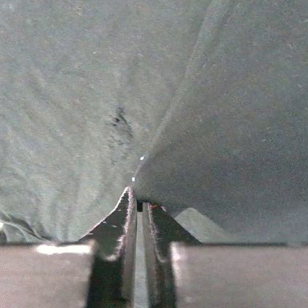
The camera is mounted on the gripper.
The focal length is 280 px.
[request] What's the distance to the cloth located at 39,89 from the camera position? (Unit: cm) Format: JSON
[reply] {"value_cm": 19.4}
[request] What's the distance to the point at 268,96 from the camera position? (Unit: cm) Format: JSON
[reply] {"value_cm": 15.6}
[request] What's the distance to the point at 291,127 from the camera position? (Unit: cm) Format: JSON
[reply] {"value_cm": 16.0}
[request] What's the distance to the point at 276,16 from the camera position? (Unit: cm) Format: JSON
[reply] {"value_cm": 14.1}
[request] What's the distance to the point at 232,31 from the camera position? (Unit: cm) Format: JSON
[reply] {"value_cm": 14.8}
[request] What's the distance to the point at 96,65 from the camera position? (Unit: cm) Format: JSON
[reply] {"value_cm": 17.6}
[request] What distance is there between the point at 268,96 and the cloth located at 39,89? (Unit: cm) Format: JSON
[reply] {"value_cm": 14.8}
